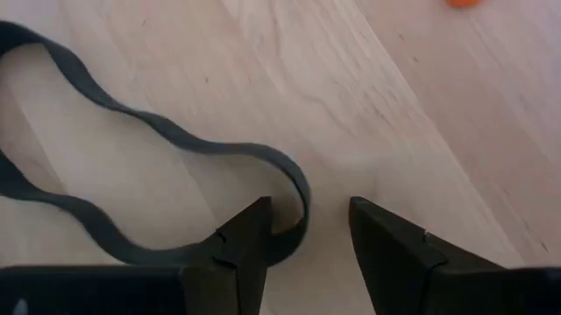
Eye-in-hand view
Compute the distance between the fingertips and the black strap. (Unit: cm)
13.8 centimeters

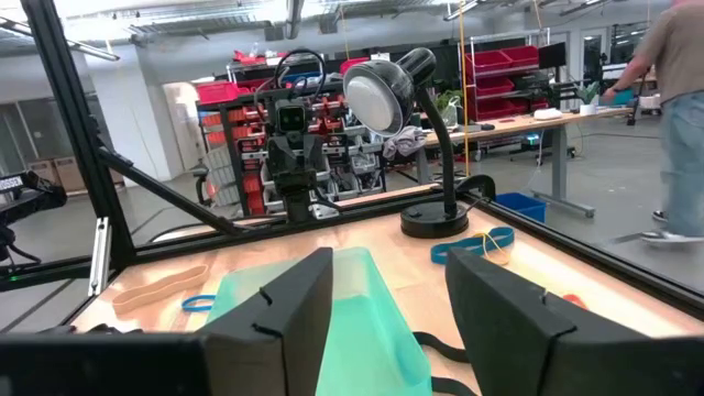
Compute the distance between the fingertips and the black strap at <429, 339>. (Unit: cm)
29.5 centimeters

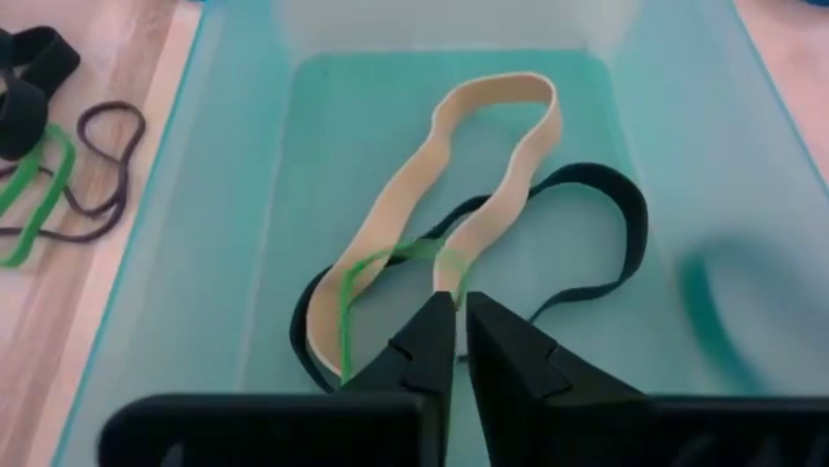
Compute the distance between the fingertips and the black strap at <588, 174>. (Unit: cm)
10.8 centimeters

